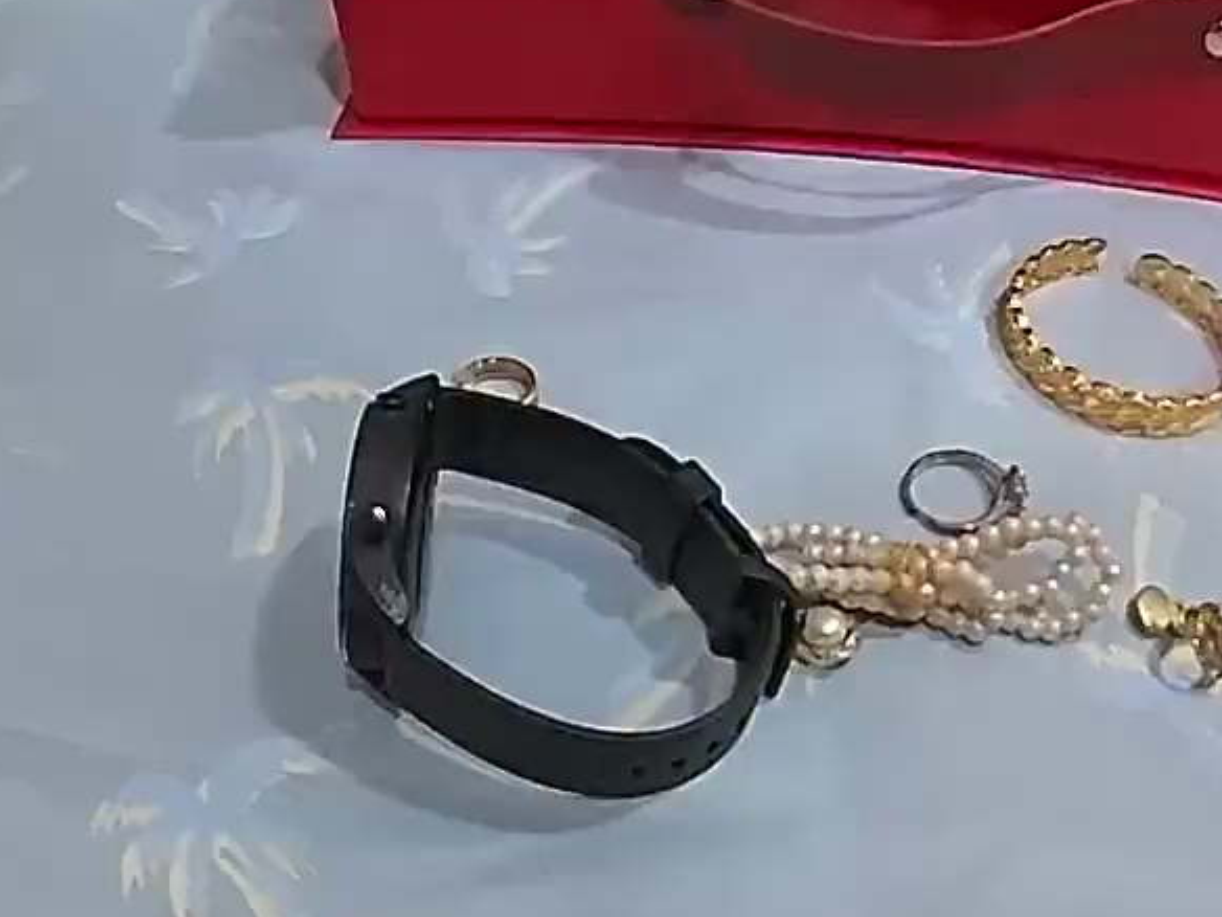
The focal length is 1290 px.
Considering the gripper fingers open to 4 cm, is the black watch too wide to fit between them?
yes

Which way, right or left, should the black watch be shifted to be centred horizontally in the image?
right

